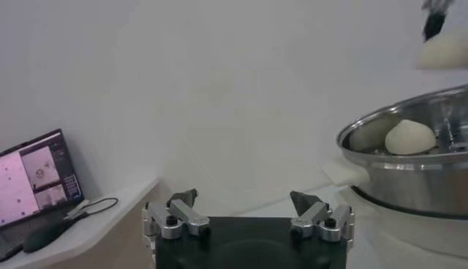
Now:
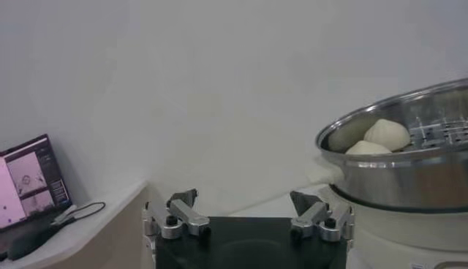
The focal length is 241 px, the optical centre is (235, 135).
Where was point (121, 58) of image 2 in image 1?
[135, 54]
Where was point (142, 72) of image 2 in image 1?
[156, 67]
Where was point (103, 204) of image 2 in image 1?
[116, 199]
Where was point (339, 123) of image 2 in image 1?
[361, 122]
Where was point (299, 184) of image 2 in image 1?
[311, 185]
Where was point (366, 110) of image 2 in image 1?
[390, 109]
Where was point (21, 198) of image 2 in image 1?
[35, 191]
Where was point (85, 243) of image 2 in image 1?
[99, 238]
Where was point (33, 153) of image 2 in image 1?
[46, 148]
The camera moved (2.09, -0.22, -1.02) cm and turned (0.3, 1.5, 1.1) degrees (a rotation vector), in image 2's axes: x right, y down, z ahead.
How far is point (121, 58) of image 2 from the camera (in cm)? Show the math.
Match in image 1: (135, 54)
Lens distortion: small
Without the rotation = (135, 54) rotated by (-0.3, -1.5, -1.1) degrees = (126, 57)
Disparity in x = 126 − 121 = 5 px, too small to triangulate
Estimated depth ≈ 71.5 cm
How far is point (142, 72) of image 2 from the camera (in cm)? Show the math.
Match in image 1: (156, 67)
Lens distortion: small
Without the rotation = (156, 67) rotated by (-0.3, -1.5, -1.1) degrees = (148, 69)
Disparity in x = 148 − 142 = 6 px, too small to triangulate
Estimated depth ≈ 71.8 cm
